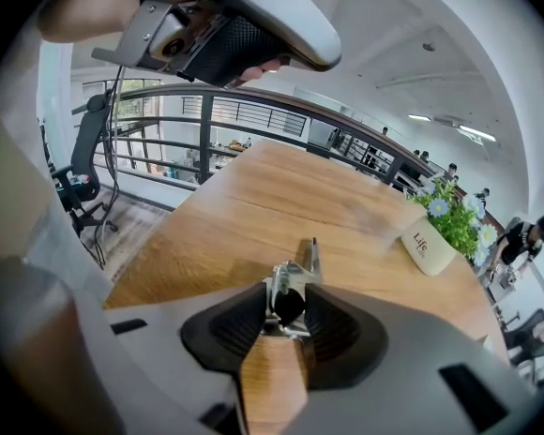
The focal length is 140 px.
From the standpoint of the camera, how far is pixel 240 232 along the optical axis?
181 millimetres

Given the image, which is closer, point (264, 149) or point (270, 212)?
point (270, 212)

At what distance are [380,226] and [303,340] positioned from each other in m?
0.291

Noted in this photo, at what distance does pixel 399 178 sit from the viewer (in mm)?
2014

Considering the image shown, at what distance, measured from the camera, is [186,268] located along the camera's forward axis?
12.9 cm

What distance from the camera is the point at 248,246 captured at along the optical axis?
0.553 feet

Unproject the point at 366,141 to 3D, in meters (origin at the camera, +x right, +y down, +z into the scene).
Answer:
(0.551, -0.457, 0.667)

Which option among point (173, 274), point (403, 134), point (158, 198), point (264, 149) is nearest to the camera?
point (173, 274)

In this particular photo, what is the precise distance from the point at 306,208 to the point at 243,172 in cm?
15.6

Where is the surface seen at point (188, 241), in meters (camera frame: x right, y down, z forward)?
(-0.098, 0.028, 0.152)

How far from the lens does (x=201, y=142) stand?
803mm

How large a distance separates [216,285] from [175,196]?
50.14 inches

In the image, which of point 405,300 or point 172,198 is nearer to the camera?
point 405,300

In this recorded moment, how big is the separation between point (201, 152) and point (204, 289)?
3.166 ft

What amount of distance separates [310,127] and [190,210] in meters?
5.898

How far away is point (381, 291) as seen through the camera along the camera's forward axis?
0.152m

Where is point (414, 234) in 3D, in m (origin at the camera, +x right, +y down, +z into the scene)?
(0.296, 0.038, 0.212)

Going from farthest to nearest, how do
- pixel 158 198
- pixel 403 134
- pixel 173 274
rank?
pixel 403 134
pixel 158 198
pixel 173 274

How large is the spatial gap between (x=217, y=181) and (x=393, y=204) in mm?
552

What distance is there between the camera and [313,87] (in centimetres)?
363.2

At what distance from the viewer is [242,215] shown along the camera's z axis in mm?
206

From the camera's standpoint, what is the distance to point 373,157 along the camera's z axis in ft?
8.998
